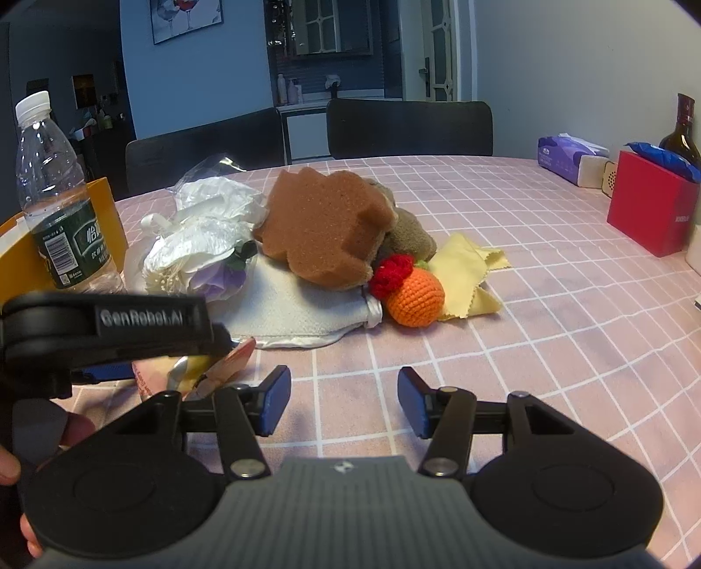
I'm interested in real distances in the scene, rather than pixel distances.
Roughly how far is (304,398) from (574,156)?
0.613m

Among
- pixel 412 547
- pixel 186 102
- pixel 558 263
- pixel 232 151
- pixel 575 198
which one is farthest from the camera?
pixel 186 102

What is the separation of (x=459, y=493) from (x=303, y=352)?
0.166 metres

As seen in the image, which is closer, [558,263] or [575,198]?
[558,263]

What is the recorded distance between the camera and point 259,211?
0.234 m

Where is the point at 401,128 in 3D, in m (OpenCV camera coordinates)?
(0.115, -0.375, 0.665)

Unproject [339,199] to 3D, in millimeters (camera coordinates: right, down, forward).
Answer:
(-7, -58, 195)

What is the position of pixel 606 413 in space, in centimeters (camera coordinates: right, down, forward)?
(14.8, 6.9, 13.7)

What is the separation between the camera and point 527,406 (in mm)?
75

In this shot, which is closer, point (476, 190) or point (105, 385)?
point (105, 385)

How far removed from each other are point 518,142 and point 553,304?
792mm

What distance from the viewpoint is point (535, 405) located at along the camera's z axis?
74 millimetres

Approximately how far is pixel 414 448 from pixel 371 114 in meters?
0.710

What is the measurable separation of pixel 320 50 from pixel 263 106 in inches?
29.13

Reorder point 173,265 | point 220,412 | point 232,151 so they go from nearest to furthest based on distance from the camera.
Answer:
point 220,412 < point 173,265 < point 232,151

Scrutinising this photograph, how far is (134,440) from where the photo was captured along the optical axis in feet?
0.185

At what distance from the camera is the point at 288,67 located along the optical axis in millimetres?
1820

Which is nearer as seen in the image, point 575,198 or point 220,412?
point 220,412

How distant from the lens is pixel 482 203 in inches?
15.02

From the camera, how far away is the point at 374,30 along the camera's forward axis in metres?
1.709

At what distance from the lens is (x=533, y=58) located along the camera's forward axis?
0.582 meters

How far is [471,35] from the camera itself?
80.4 cm

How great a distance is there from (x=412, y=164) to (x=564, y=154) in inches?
12.16
